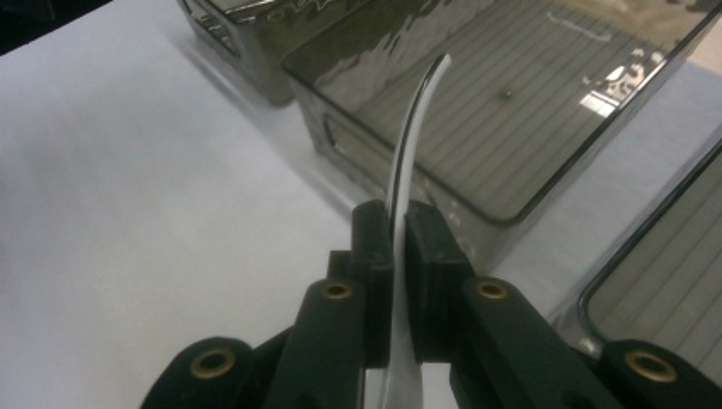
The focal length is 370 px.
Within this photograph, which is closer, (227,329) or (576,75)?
(227,329)

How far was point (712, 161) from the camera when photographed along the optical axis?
0.730 feet

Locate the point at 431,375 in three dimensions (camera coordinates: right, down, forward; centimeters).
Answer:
(3.7, 8.9, 19.3)

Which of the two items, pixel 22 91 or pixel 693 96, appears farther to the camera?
pixel 22 91

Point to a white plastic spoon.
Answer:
[409, 161]

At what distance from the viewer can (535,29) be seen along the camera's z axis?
30.2cm

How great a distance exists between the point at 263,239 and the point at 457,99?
17.2cm

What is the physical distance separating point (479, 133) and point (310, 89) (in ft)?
0.415

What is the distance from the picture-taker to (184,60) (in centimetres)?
34.3

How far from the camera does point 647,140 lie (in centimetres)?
24.2

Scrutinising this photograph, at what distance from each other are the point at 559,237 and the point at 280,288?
6.69 inches

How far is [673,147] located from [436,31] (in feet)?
0.602

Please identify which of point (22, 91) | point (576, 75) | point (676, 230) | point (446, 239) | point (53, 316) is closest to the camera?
point (446, 239)

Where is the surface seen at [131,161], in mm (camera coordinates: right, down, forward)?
(-181, -34, 291)

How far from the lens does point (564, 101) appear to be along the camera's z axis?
0.262 m

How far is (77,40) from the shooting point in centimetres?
38.0

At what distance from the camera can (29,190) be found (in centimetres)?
29.0

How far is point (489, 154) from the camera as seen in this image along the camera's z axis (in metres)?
0.249
